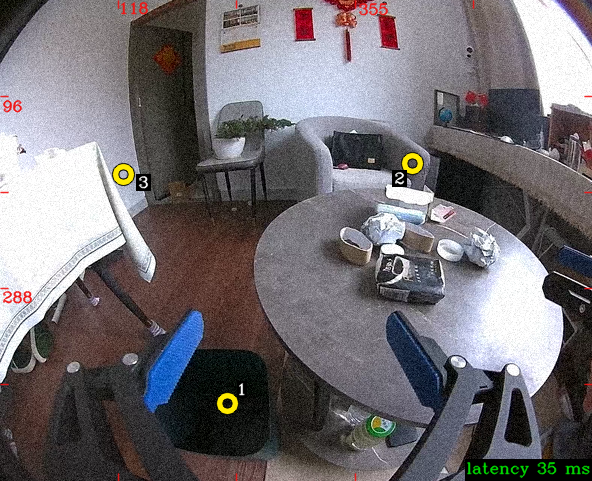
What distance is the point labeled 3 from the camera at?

5.4 feet

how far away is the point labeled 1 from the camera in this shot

1.7 feet

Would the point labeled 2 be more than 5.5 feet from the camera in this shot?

no

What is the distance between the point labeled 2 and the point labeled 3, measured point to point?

7.5 feet

